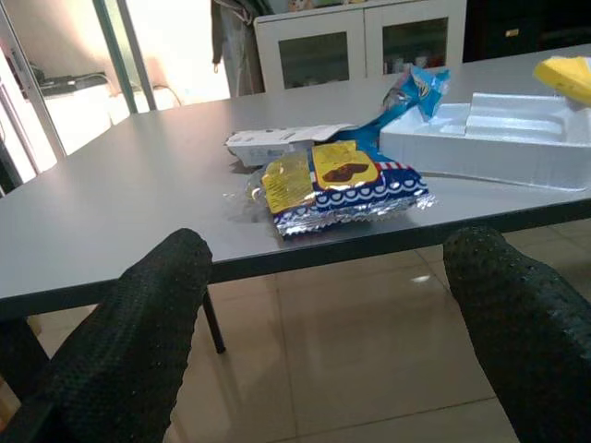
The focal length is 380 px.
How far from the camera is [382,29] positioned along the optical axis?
1324mm

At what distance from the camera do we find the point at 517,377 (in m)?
0.070

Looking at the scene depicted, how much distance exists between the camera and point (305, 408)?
0.920 meters

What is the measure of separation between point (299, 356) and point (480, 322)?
106.5 centimetres

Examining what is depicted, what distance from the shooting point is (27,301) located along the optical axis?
0.239 m

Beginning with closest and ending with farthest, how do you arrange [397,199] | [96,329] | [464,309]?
[96,329] → [464,309] → [397,199]

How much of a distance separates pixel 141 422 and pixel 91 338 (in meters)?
0.016

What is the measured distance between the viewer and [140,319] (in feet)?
0.212

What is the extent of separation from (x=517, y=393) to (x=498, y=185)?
0.253 meters

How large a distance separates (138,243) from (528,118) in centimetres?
34.5

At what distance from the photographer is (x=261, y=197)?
288mm

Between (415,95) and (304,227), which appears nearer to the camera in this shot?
(304,227)

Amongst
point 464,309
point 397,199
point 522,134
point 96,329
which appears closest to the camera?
point 96,329

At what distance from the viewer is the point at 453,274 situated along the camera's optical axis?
95 millimetres

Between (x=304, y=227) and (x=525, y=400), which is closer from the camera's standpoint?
(x=525, y=400)

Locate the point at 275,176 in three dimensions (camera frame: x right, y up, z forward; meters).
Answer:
(-0.017, 0.031, 0.266)

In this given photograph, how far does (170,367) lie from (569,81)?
15.06 inches

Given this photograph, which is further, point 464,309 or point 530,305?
point 464,309

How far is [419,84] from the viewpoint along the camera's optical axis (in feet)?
1.217

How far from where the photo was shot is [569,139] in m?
0.302

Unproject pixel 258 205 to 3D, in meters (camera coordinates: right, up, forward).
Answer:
(-0.034, 0.013, 0.312)

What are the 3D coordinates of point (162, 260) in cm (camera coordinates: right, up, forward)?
(-2.9, -0.8, 8.0)

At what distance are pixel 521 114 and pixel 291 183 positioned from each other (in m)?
0.231
